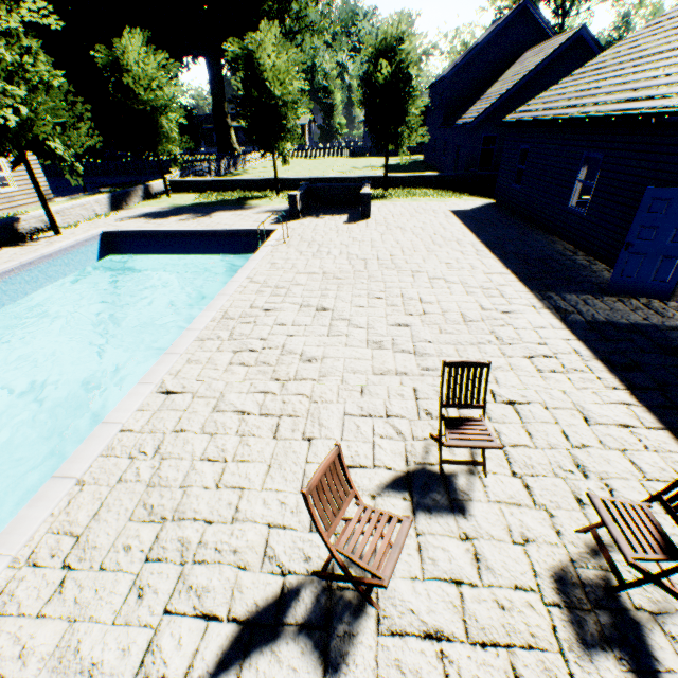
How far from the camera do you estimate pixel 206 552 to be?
10.4 feet

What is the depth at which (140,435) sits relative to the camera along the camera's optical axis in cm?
442

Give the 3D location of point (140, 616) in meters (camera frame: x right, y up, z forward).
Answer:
(-1.62, -2.26, 2.76)

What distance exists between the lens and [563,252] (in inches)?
401

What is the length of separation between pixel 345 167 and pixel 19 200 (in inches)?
1033

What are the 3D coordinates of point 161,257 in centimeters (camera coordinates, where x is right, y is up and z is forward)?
(-764, 349, 1460)

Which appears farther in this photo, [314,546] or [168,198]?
[168,198]

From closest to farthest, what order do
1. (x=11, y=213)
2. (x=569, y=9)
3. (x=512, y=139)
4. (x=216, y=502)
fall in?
(x=216, y=502)
(x=512, y=139)
(x=11, y=213)
(x=569, y=9)

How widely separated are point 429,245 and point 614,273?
5124 mm

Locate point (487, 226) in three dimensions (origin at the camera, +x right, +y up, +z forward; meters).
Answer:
(5.76, 4.36, 13.11)

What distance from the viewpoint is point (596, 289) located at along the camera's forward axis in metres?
7.86

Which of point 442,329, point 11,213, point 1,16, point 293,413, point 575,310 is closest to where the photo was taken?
point 293,413

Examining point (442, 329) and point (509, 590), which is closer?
point (509, 590)

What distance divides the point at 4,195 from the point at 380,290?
22.4 metres

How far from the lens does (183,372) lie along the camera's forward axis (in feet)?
18.3

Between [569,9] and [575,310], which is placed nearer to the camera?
[575,310]

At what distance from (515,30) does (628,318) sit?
31729 millimetres

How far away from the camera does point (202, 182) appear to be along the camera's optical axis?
22.5 metres

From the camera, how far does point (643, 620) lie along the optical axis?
2.65 m

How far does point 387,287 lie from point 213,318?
13.4 ft

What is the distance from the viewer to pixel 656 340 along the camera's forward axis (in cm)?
598

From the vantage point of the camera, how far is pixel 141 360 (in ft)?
31.5

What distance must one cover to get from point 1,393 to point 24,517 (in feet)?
23.0
